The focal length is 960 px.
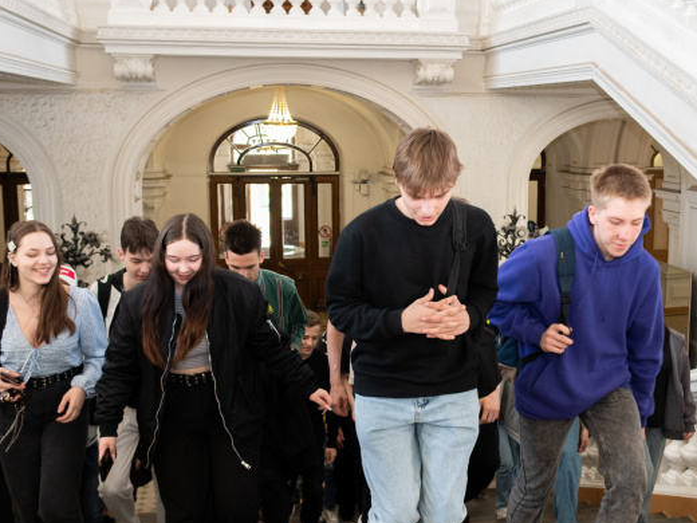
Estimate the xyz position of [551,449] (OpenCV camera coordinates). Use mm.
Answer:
(686, 636, 3190)

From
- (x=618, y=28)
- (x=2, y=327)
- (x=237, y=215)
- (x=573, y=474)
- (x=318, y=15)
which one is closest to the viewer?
(x=2, y=327)

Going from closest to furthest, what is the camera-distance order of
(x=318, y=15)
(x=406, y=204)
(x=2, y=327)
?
(x=406, y=204)
(x=2, y=327)
(x=318, y=15)

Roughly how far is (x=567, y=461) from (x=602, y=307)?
5.32 feet

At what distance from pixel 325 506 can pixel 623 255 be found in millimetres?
3362

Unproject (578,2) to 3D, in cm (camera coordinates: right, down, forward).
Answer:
(179, -201, 731)

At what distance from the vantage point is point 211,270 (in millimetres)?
3477

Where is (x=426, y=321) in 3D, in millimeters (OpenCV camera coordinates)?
(227, 171, 2745)

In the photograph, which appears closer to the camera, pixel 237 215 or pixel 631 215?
pixel 631 215

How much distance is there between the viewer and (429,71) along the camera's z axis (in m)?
9.86

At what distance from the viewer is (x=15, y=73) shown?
25.1 ft

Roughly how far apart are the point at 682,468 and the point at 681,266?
20.7ft

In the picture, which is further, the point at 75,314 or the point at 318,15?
the point at 318,15

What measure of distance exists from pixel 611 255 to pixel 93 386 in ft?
6.88

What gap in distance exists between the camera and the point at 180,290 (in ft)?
11.3

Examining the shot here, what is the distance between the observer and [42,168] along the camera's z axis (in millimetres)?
10109

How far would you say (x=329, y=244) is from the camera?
1638 cm

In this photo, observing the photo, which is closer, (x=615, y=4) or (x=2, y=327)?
(x=2, y=327)

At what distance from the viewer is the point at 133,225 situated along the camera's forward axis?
4.68m

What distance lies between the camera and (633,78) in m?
6.41

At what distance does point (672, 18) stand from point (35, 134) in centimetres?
661

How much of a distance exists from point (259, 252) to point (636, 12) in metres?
3.56

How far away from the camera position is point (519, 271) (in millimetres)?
3081
